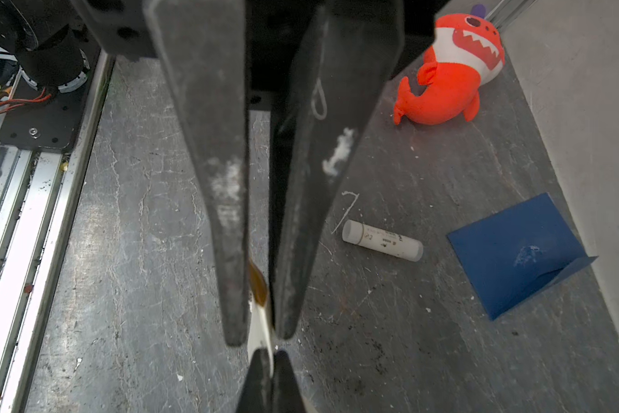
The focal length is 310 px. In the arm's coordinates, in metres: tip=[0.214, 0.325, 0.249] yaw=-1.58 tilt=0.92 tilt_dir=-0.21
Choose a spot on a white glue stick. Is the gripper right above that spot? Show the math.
White glue stick: pixel (382, 240)
Spot straight below the gripper: (208, 346)
Gap right in the image ≈ 0.194 m
Gap up in the image ≈ 0.106 m
Image right, in the arm's axes = (cos(yaw), sin(yaw)) = (cos(-1.58), sin(-1.58)) = (-0.009, -1.000)
Image up, in the arm's axes = (-sin(yaw), cos(yaw)) = (1.000, -0.009)
Move = gap right × image right + gap up × image up = 0.194 × (-0.009, -1.000) + 0.106 × (1.000, -0.009) = (0.104, -0.195) m
Target = tip + move = (0.214, 0.325) + (0.104, -0.195) = (0.318, 0.130) m
Distance to move = √(0.104² + (-0.195)²) = 0.221 m
Lined up (within 0.02 m)? 0.221 ≥ 0.02, so no
